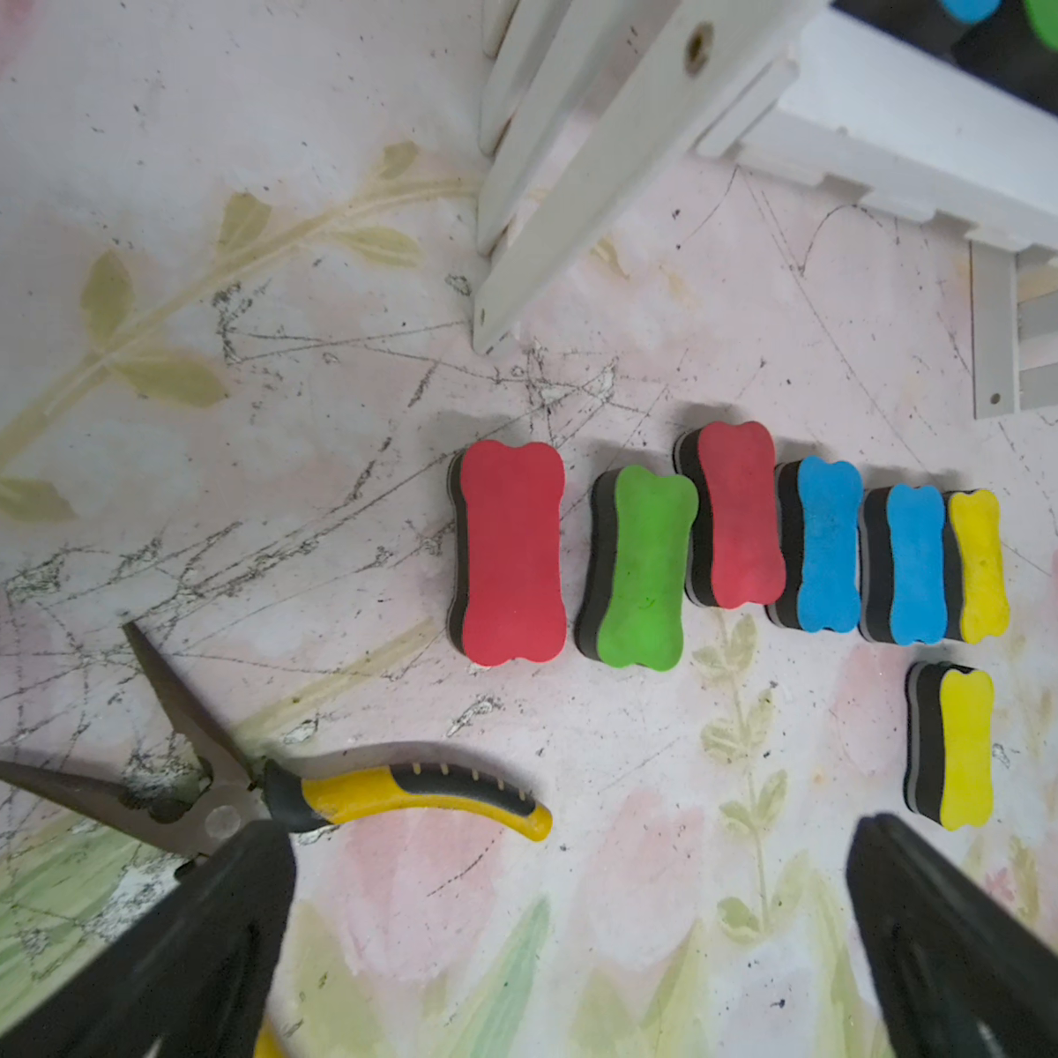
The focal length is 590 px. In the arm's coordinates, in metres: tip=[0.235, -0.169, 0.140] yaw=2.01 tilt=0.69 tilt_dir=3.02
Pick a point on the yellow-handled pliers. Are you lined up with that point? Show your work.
Yellow-handled pliers: at (413, 791)
Spot straight below the gripper: (430, 704)
Gap right in the picture ≈ -0.008 m
Gap up in the picture ≈ -0.022 m
Picture right, in the arm's axes = (cos(yaw), sin(yaw)) = (cos(2.01), sin(2.01)) = (-0.425, 0.905)
Picture up, in the arm's axes = (-sin(yaw), cos(yaw)) = (-0.905, -0.425)
Move = gap right · picture right + gap up · picture up = -0.008 · (-0.425, 0.905) + (-0.022) · (-0.905, -0.425) = (0.023, 0.002) m
Target = tip + move = (0.235, -0.169) + (0.023, 0.002) = (0.258, -0.167) m
Distance to move = √(0.023² + 0.002²) = 0.023 m
Lined up (within 0.02 m)? 0.023 ≥ 0.02, so no
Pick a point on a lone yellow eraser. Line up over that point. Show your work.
Lone yellow eraser: at (964, 747)
Spot straight below the gripper: (430, 704)
Gap right in the picture ≈ 0.256 m
Gap up in the picture ≈ -0.036 m
Picture right, in the arm's axes = (cos(yaw), sin(yaw)) = (cos(2.01), sin(2.01)) = (-0.425, 0.905)
Picture up, in the arm's axes = (-sin(yaw), cos(yaw)) = (-0.905, -0.425)
Move = gap right · picture right + gap up · picture up = 0.256 · (-0.425, 0.905) + (-0.036) · (-0.905, -0.425) = (-0.076, 0.247) m
Target = tip + move = (0.235, -0.169) + (-0.076, 0.247) = (0.159, 0.078) m
Distance to move = √((-0.076)² + 0.247²) = 0.258 m
Lined up to begin with (within 0.02 m)? 0.258 ≥ 0.02, so no
